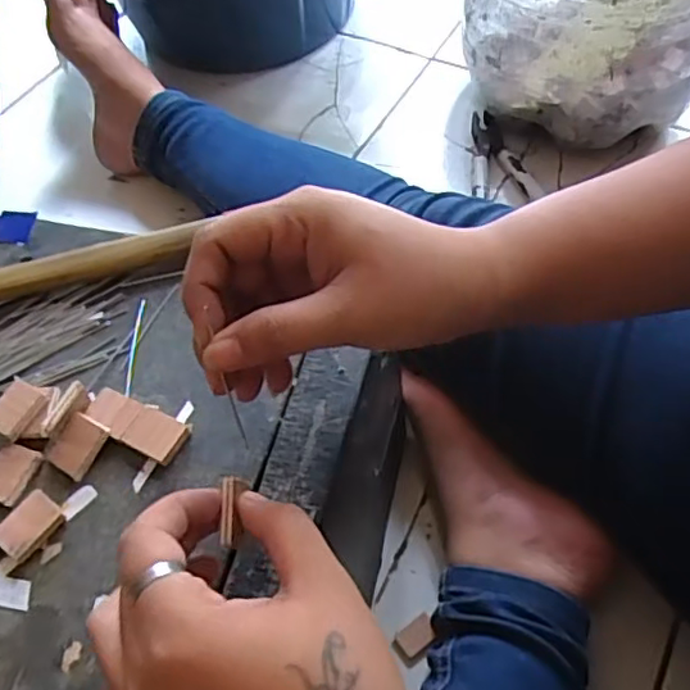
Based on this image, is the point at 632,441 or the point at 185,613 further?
the point at 632,441

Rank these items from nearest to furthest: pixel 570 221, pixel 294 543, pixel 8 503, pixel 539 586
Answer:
1. pixel 294 543
2. pixel 570 221
3. pixel 8 503
4. pixel 539 586

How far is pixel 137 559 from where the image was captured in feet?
0.779

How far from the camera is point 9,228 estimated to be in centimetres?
42.2

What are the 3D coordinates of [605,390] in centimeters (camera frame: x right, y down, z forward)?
(15.5, 2.7, 41.8)

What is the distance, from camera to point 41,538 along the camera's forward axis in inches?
12.51

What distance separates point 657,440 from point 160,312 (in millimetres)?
292

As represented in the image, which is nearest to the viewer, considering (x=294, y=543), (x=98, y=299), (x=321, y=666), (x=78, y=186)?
(x=321, y=666)

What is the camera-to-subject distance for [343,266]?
0.838 feet

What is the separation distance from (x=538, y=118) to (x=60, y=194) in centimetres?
48.1

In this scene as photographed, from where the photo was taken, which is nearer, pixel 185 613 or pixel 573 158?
pixel 185 613

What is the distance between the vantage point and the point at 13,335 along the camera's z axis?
1.251ft

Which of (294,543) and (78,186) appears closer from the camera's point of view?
(294,543)

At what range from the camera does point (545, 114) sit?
63.0cm

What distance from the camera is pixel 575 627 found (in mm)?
417

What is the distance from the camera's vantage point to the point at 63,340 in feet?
1.229

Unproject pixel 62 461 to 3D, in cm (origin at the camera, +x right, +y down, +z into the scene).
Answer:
(-12.6, 5.1, 33.4)

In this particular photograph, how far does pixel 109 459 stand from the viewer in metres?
0.336

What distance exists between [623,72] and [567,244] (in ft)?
1.378

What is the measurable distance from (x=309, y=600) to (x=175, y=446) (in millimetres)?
122

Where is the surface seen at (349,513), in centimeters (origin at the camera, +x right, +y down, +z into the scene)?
(0.3, 9.5, 41.7)

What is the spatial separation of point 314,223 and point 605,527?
0.285 metres

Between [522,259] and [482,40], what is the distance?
0.440 metres
